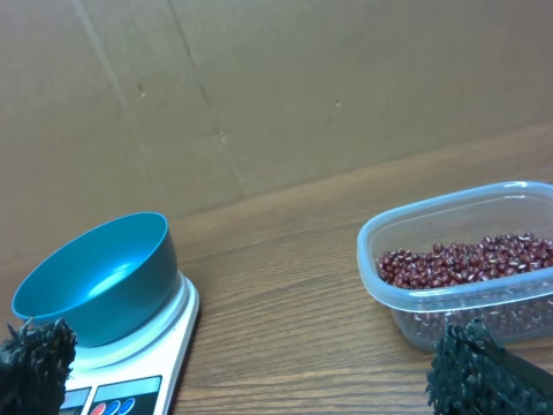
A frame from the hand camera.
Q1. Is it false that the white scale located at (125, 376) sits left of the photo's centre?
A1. no

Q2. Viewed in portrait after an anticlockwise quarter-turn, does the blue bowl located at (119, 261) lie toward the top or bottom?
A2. bottom

